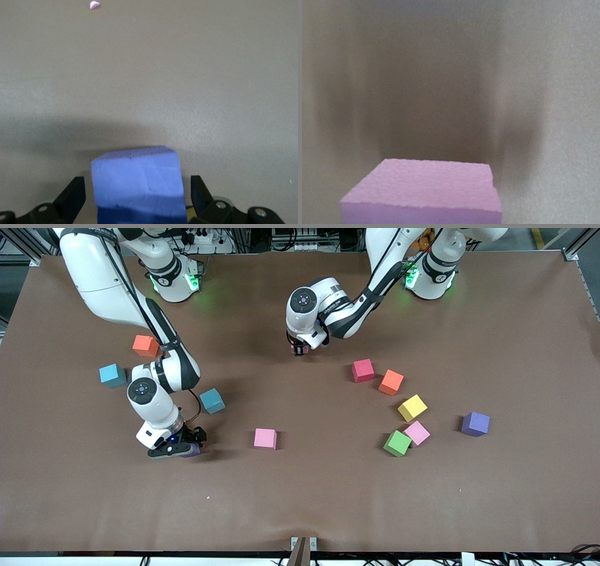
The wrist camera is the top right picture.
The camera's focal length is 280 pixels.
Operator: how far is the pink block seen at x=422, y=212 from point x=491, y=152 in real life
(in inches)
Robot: roughly 3.3 in
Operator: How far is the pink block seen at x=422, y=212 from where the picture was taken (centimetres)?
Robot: roughly 9.5 cm
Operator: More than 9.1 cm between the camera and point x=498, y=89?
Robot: yes
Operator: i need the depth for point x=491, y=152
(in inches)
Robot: roughly 6.7 in
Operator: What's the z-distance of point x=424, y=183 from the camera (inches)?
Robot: roughly 4.7 in
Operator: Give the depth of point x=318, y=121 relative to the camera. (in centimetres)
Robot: roughly 19.1 cm
